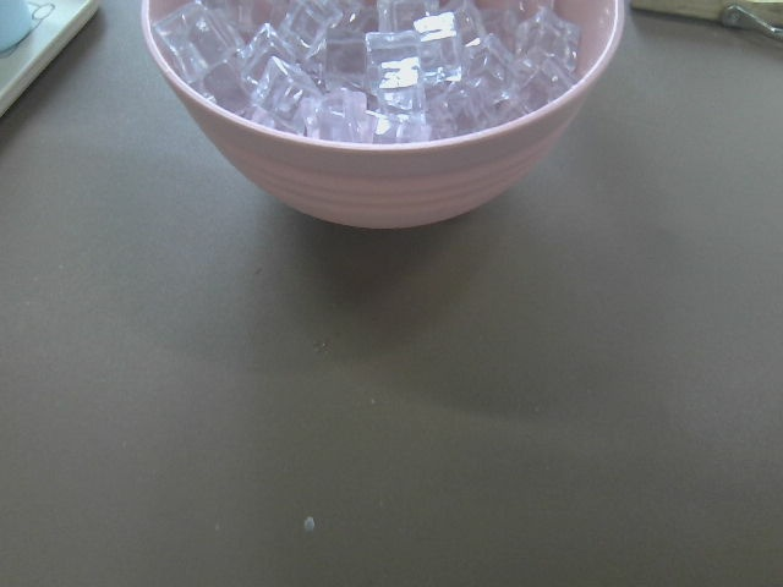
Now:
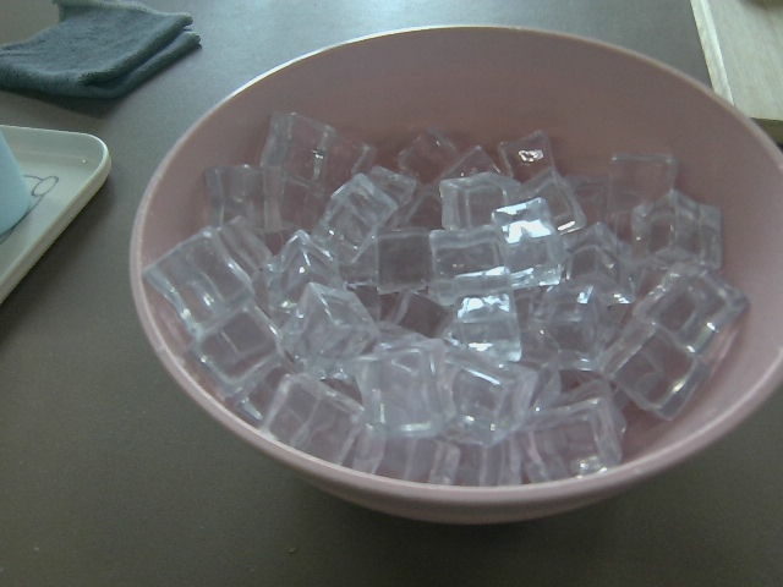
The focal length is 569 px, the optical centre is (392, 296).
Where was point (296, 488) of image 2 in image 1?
[260, 234]
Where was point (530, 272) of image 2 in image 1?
[440, 70]
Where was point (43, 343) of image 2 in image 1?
[53, 132]
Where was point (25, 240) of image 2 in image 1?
[30, 53]
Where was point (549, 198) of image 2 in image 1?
[461, 19]
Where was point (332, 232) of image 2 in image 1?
[291, 34]
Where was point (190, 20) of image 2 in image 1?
out of view
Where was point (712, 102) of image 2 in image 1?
out of view
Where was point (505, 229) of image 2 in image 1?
[423, 35]
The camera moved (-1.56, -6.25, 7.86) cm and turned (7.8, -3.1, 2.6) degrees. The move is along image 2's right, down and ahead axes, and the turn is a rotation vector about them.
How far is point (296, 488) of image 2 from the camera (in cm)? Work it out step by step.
In image 1: (260, 234)
Lens distortion: small
Corrected for the turn = (260, 234) rotated by (-7.8, 3.1, -2.6) degrees = (292, 317)
Disparity in y = 317 − 488 = -171 px
Pixels from centre = 317 − 296 = 21 px
Depth = (focal length × move down − pixels from centre × move ahead) / disparity = (569 × (-6.25) − 21 × 7.86) / (-171) = (-3556.25 − 165.06) / (-171) = -3721.31 / (-171) = 21.8 cm
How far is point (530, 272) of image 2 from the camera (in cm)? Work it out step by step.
In image 1: (440, 70)
Lens distortion: small
Corrected for the turn = (440, 70) rotated by (-7.8, 3.1, -2.6) degrees = (460, 152)
Disparity in y = 152 − 272 = -120 px
Pixels from centre = 152 − 296 = -144 px
Depth = (focal length × move down − pixels from centre × move ahead) / disparity = (569 × (-6.25) − (-144) × 7.86) / (-120) = (-3556.25 − (-1131.84)) / (-120) = -2424.41 / (-120) = 20.2 cm
